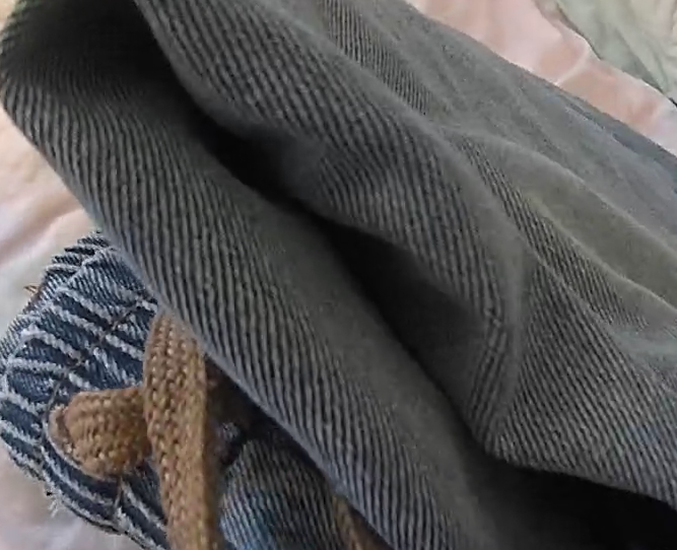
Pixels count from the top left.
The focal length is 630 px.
**Question:** Would pixel x=534, y=358 be more than 13 cm from the camera in this shot? Reply YES or NO.
**Answer:** NO

**Question:** How far does pixel x=189, y=403 lie from the point of view of this shot?
**Answer:** The distance from the camera to pixel x=189, y=403 is 8 cm.

**Question:** How far is the folded grey-blue denim garment seen at x=495, y=279 from where the picture was taken?
**Answer:** The folded grey-blue denim garment seen at x=495, y=279 sits 7 cm from the camera.

**Question:** Compute the depth of the brown woven drawstring seen at x=191, y=462 in camera coordinates.
**Answer:** The range from the camera to the brown woven drawstring seen at x=191, y=462 is 7 cm.

